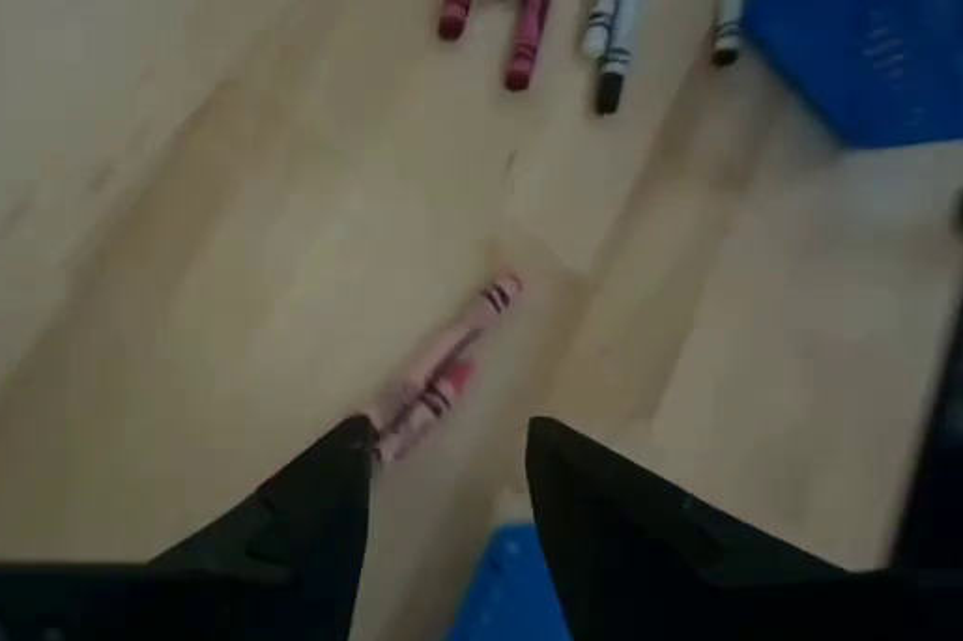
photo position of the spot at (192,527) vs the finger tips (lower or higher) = Lower.
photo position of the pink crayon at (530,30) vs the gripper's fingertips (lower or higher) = Higher.
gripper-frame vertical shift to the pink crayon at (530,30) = Up 85 mm.
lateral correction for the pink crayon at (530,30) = Right.
